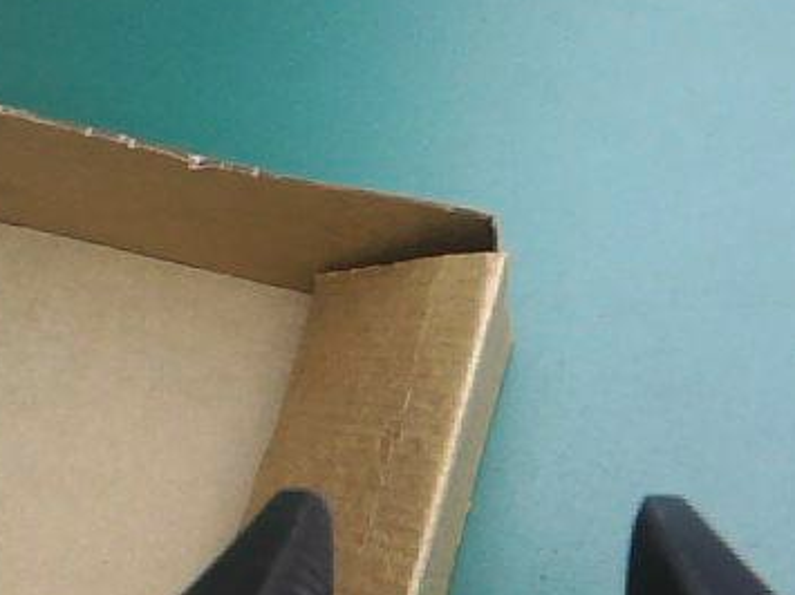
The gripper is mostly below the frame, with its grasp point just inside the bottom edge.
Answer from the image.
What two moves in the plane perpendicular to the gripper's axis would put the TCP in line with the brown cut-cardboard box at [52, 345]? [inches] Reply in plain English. It's 6 in left and 3 in down.
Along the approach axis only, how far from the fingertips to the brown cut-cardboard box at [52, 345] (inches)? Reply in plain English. It's 10 in.
